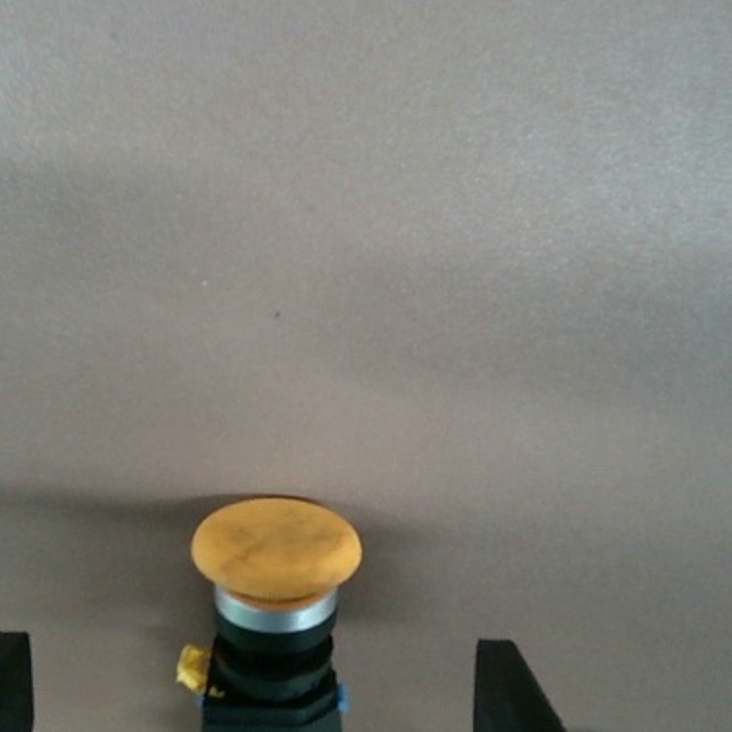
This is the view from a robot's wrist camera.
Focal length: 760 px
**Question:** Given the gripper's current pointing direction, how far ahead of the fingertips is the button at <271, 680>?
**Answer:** 0.3 inches.

